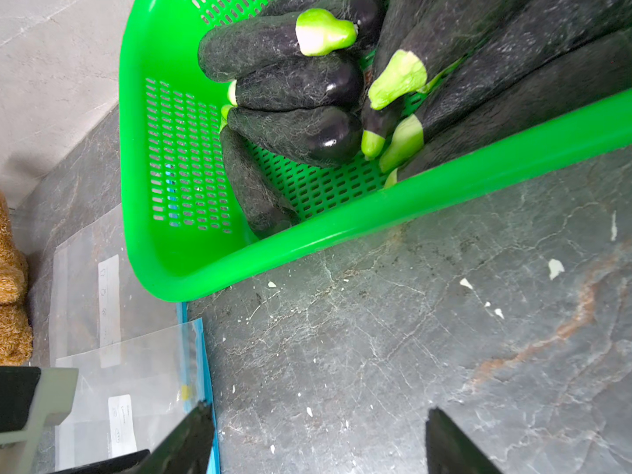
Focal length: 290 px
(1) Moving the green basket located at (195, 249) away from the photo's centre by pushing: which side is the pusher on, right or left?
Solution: right
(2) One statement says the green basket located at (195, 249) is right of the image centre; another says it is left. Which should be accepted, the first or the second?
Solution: the second
